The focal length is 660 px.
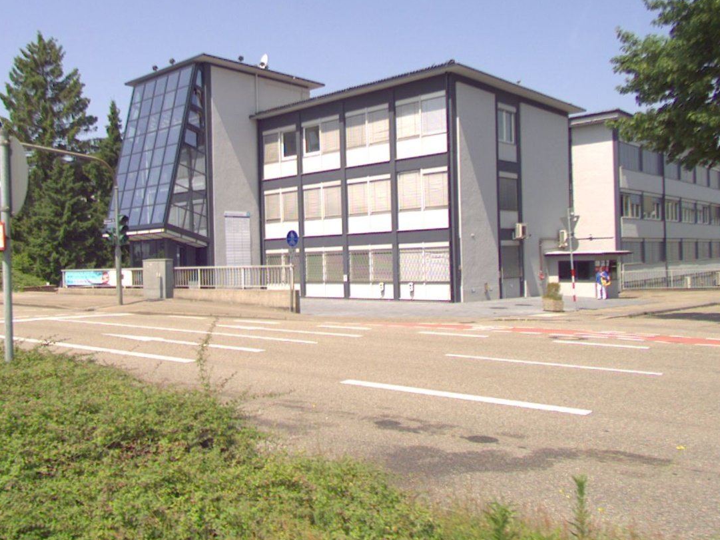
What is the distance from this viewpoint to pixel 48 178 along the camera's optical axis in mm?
45406

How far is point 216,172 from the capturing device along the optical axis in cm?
3746

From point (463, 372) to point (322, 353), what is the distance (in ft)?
9.61

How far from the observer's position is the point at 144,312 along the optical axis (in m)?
22.4

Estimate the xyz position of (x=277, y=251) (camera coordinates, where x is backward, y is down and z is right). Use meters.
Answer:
(-39.51, -1.07, -4.98)

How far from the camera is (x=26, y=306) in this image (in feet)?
86.4

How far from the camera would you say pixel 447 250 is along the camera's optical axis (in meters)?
32.5

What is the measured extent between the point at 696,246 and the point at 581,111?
2951 centimetres

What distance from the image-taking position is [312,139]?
39.0 metres

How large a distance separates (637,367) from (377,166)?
25.1 meters

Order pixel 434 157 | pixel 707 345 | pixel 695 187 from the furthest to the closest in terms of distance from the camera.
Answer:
pixel 695 187 > pixel 434 157 > pixel 707 345

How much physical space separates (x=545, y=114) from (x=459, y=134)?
9.93 metres

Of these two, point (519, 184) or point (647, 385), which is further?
point (519, 184)

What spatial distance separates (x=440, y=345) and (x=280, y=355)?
11.6 ft

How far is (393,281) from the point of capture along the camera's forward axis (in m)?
34.2

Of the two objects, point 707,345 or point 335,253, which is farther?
point 335,253

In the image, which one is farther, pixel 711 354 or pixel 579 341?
pixel 579 341

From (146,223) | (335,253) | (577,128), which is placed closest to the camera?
(335,253)

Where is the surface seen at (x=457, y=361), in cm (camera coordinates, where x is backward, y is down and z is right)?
(-1079, 140, 150)

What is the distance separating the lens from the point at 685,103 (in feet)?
66.9

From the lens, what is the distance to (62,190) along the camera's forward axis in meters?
40.2

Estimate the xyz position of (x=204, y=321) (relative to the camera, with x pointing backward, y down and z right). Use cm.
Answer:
(-1934, 151, -464)

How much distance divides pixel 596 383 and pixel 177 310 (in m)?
17.2
